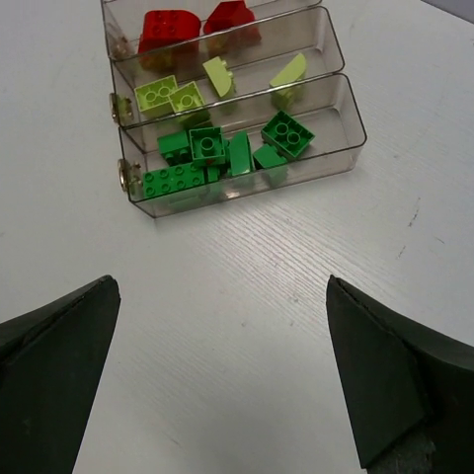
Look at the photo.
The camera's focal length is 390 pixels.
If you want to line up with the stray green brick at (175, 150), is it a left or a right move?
left
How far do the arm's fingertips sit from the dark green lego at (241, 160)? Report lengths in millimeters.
roughly 256 millimeters
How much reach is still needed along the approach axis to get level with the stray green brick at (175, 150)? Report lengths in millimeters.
roughly 245 millimeters
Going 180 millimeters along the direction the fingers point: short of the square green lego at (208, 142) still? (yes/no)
yes
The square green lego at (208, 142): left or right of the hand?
left
